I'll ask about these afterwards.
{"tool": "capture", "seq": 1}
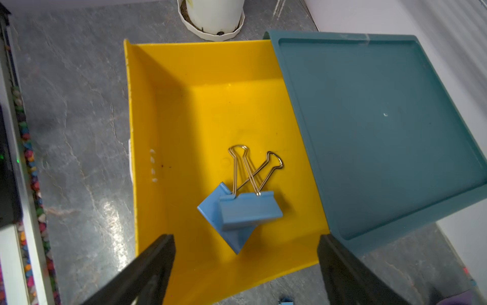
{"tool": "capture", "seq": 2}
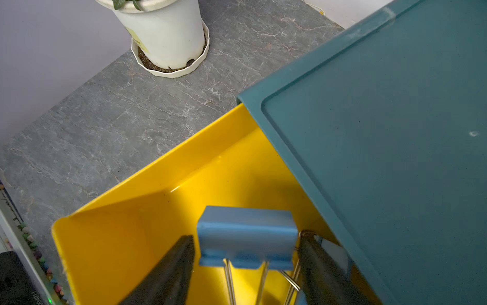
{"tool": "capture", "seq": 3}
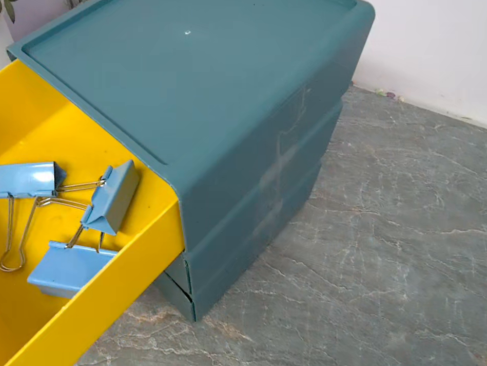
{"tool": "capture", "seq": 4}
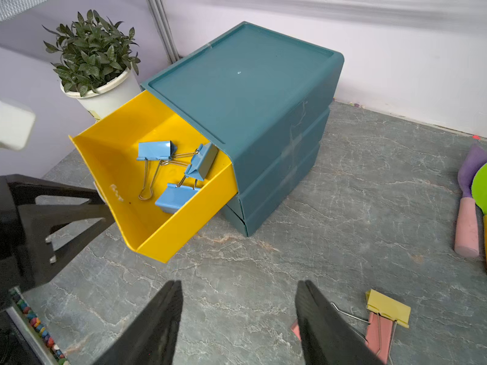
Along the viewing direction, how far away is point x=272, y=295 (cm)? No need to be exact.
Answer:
33 centimetres
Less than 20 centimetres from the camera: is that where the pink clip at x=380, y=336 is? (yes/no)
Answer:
No
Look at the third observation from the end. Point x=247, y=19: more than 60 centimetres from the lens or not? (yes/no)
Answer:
No
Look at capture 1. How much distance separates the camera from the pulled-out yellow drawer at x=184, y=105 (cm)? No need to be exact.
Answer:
20 centimetres
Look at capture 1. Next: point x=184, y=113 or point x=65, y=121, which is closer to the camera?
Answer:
Point x=184, y=113
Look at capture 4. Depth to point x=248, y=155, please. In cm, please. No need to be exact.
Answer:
21 centimetres
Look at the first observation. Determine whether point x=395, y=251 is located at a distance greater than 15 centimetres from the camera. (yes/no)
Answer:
Yes
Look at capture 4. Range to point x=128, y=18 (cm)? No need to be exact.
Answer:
57 centimetres
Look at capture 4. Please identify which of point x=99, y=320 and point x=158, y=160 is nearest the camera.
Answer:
Point x=158, y=160
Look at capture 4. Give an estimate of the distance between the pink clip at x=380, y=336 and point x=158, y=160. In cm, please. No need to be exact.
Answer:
37 centimetres
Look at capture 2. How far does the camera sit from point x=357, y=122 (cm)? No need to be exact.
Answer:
10 centimetres
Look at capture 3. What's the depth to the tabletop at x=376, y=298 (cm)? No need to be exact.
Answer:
39 centimetres
